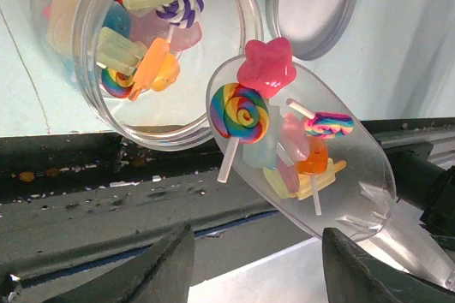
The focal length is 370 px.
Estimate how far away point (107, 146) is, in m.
0.234
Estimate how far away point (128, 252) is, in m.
0.264
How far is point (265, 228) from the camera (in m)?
0.369
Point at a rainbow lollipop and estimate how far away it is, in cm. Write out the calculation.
Position in the image: (237, 105)
Opposite edges: (219, 134), (268, 127)
Apparent span = √((268 - 219)² + (134 - 127)²) = 49 px
Physical span ≈ 2.0 cm
Depth = focal length · physical span / apparent span = 370 · 2.0 / 49 = 15.1 cm
